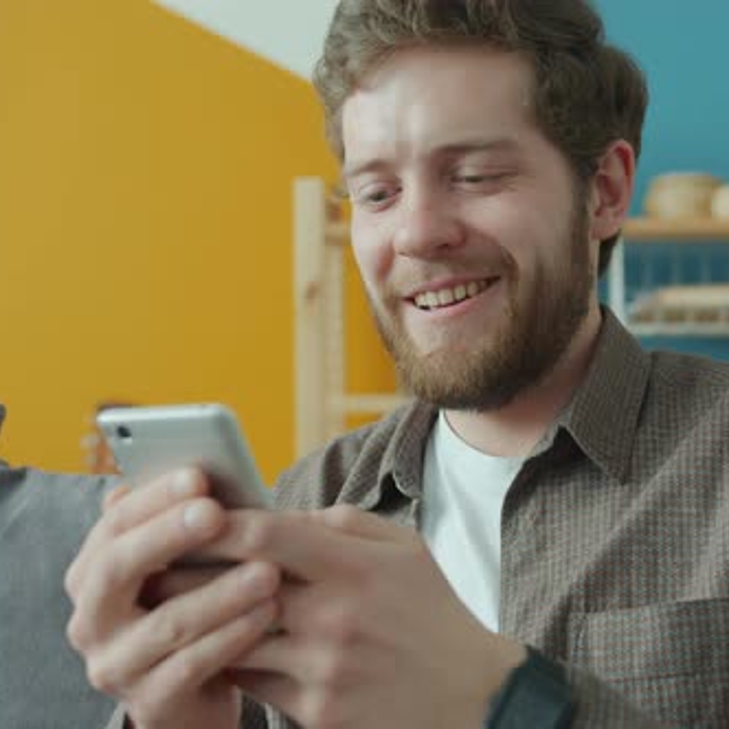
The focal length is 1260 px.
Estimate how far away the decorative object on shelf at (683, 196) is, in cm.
257.8
